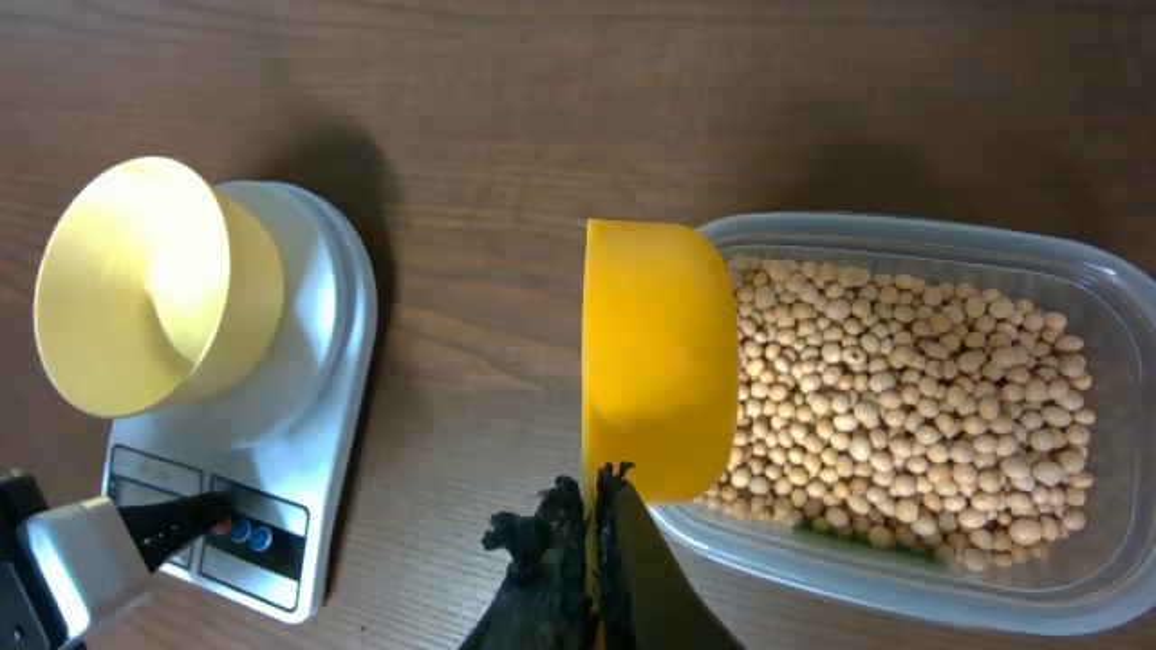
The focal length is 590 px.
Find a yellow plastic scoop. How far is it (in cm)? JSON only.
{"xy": [660, 340], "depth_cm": 12.1}
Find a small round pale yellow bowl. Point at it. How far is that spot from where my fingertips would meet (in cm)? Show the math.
Where the fingertips would meet: pixel (571, 537), depth ≈ 9.5 cm
Small round pale yellow bowl: pixel (163, 278), depth ≈ 31.1 cm
Forward = object depth - fingertip depth = 31.1 - 9.5 = 21.6 cm
Right of the fingertips ≈ -21.9 cm
Down from the fingertips ≈ -5.8 cm
Straight-line distance = √(forward² + right² + down²) = √(21.6² + (-21.9)² + (-5.8)²) = 31.3 cm
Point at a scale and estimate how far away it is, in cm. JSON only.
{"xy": [255, 443], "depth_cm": 29.7}
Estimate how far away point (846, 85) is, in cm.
26.5
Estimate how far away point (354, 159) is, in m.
0.34
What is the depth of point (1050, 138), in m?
0.24
